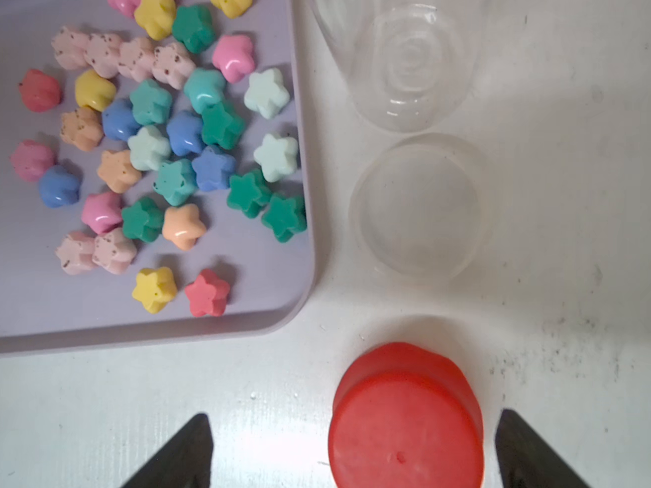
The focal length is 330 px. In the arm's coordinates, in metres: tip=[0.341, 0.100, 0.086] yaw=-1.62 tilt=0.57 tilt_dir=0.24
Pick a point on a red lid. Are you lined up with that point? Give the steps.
Red lid: at (405, 439)
Where the gripper would land: (368, 378)
Error right in the image ≈ 0.015 m
Error up in the image ≈ -0.023 m
Image right, in the arm's axes = (cos(yaw), sin(yaw)) = (cos(-1.62), sin(-1.62)) = (-0.049, -0.999)
Image up, in the arm's axes = (-sin(yaw), cos(yaw)) = (0.999, -0.049)
Move = error right × image right + error up × image up = 0.015 × (-0.049, -0.999) + (-0.023) × (0.999, -0.049) = (-0.024, -0.014) m
New position = tip + move = (0.341, 0.100) + (-0.024, -0.014) = (0.317, 0.086) m
Distance to move = √((-0.024)² + (-0.014)²) = 0.028 m
Lined up (within 0.02 m)? 0.028 ≥ 0.02, so no
